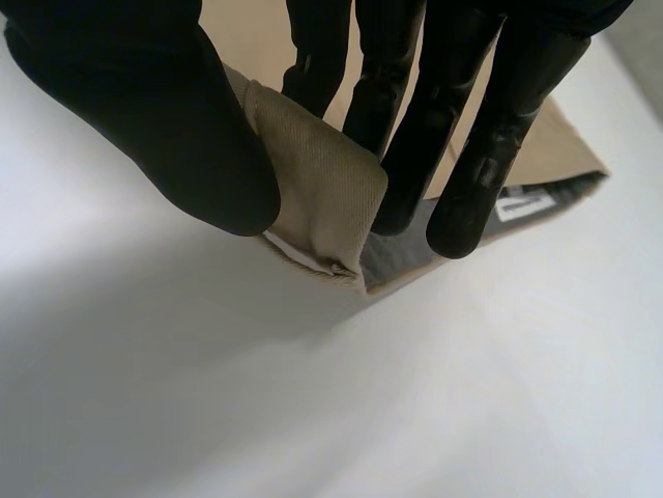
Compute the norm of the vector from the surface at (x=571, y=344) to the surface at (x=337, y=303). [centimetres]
18.4 centimetres.
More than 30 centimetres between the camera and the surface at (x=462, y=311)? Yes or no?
No.
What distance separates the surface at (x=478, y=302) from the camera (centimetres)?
25.8 centimetres.
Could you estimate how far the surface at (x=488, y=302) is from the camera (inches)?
10.3 inches.
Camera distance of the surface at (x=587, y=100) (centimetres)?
52.1 centimetres.
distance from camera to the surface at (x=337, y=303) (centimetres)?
21.6 centimetres.
